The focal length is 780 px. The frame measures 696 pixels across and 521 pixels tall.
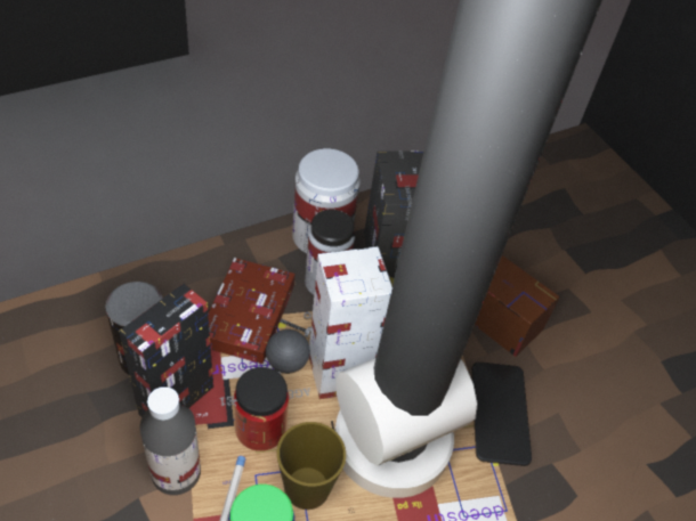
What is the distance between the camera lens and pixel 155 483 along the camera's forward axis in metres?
0.883

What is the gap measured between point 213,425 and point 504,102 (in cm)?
60.4

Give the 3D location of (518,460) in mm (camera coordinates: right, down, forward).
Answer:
(207, 243, 949)

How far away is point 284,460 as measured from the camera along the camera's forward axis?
873 millimetres

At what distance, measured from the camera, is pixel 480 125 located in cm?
51.7

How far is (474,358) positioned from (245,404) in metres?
0.340

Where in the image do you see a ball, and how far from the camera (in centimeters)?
(288, 351), 96.7 centimeters

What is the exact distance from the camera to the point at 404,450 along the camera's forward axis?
32.83 inches

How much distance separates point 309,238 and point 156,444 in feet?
1.124

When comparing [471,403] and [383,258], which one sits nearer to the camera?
[471,403]

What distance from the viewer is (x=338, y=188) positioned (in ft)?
3.391

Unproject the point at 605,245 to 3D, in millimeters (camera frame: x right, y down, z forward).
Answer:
(395, -23, 1206)

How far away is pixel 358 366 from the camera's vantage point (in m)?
0.857

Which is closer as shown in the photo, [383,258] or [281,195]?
[383,258]

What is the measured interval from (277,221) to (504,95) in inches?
28.07

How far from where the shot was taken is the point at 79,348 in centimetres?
100.2

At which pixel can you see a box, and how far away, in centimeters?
(347, 314), 85.3 centimeters

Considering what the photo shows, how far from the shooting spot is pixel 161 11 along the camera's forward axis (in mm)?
2440

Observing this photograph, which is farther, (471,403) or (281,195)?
(281,195)
